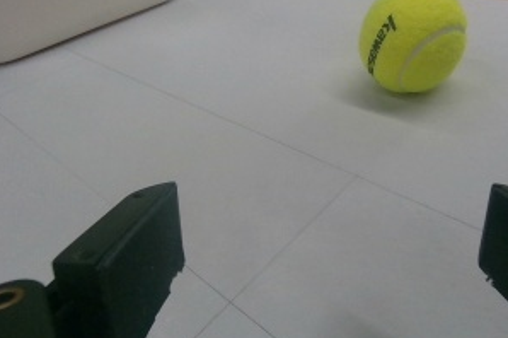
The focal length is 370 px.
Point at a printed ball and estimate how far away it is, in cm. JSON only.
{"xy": [413, 36], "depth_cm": 21.3}
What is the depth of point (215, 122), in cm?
25.0
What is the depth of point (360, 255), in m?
0.16
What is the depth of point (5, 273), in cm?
17.1
